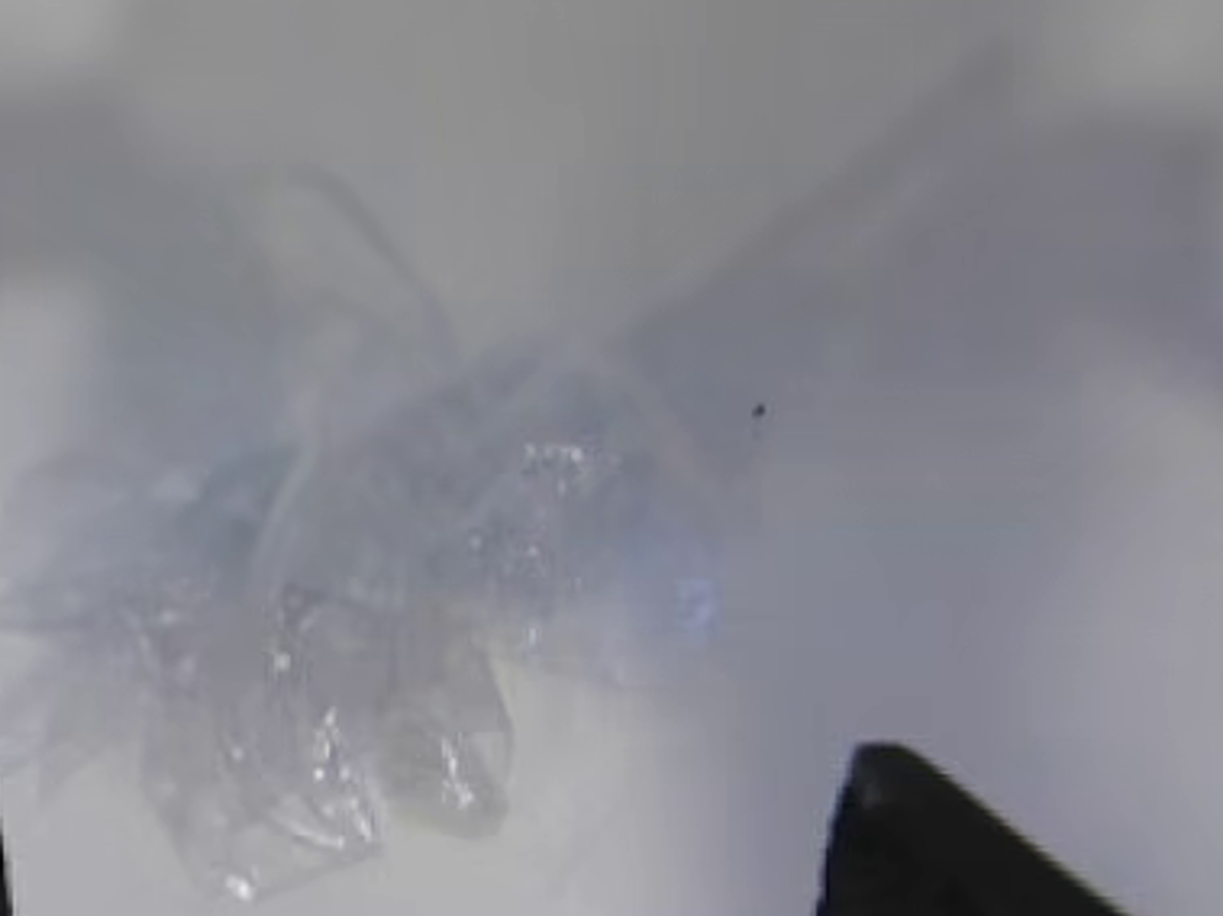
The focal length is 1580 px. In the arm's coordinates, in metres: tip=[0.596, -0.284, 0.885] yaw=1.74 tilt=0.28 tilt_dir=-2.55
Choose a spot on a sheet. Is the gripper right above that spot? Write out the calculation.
Sheet: at (356, 604)
Spot straight below the gripper: (474, 543)
Gap right in the picture ≈ -0.016 m
Gap up in the picture ≈ -0.008 m
Picture right, in the arm's axes = (cos(yaw), sin(yaw)) = (cos(1.74), sin(1.74)) = (-0.168, 0.986)
Picture up, in the arm's axes = (-sin(yaw), cos(yaw)) = (-0.986, -0.168)
Move = gap right * picture right + gap up * picture up = -0.016 * (-0.168, 0.986) + (-0.008) * (-0.986, -0.168) = (0.011, -0.014) m
Goal = tip + move = (0.596, -0.284) + (0.011, -0.014) = (0.607, -0.298) m
Distance to move = sqrt(0.011^2 + (-0.014)^2) = 0.018 m
Lined up (within 0.02 m)? 0.018 < 0.02, so yes
